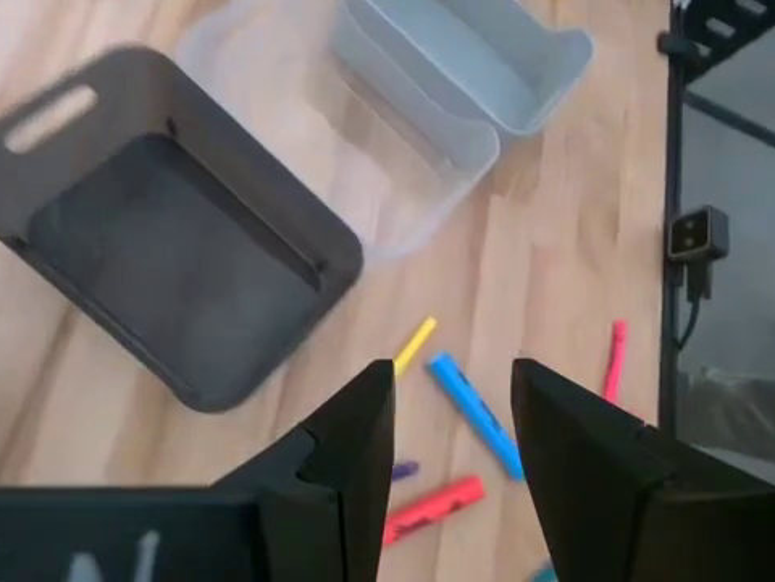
To line the gripper up with the blue marker seen at (472,411), it should move four centimetres right and sixteen centimetres down.
The remaining forward travel before the fingers are even with the blue marker seen at (472,411) is twenty-five centimetres.
